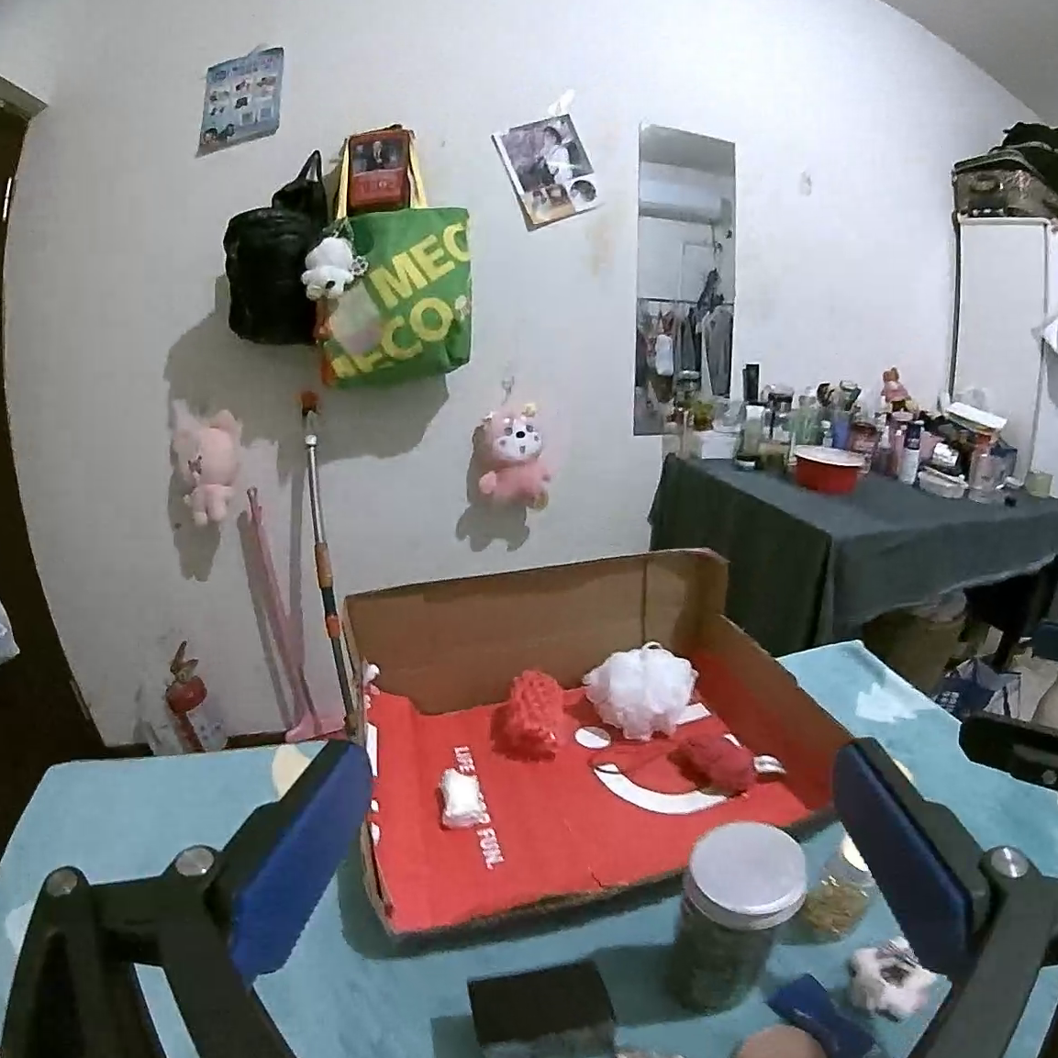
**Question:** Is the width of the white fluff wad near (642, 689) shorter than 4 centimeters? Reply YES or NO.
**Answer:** NO

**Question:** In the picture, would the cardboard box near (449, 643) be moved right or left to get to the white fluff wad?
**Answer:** right

